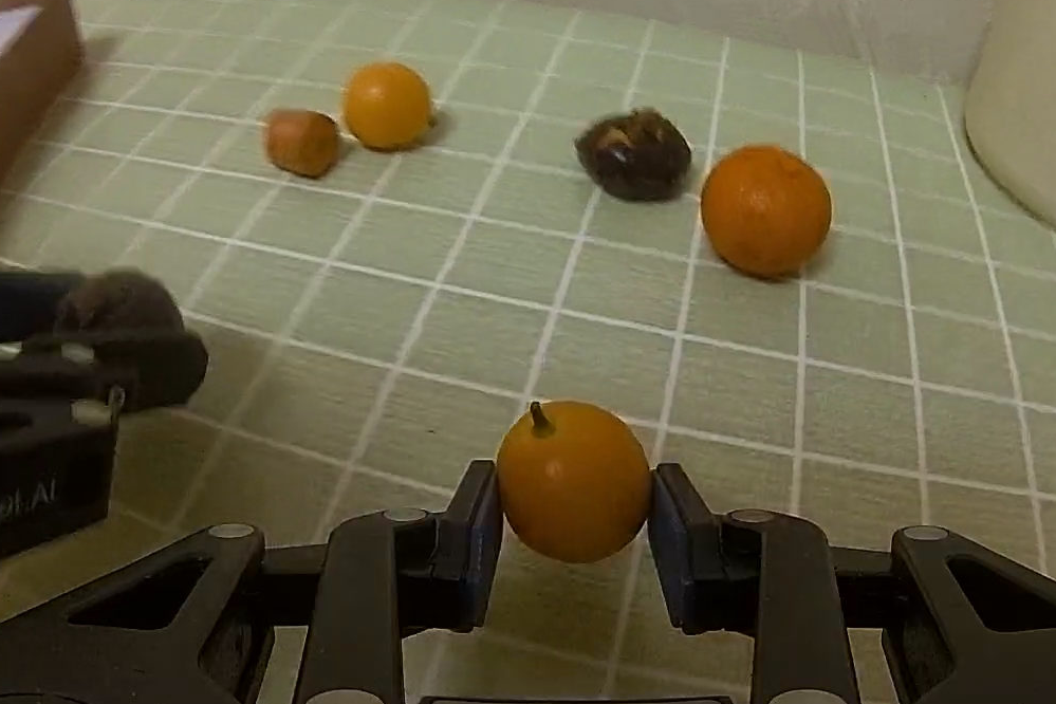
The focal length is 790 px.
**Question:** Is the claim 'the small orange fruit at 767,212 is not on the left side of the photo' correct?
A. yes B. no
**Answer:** A. yes

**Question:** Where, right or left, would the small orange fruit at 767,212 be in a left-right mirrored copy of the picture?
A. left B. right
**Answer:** A. left

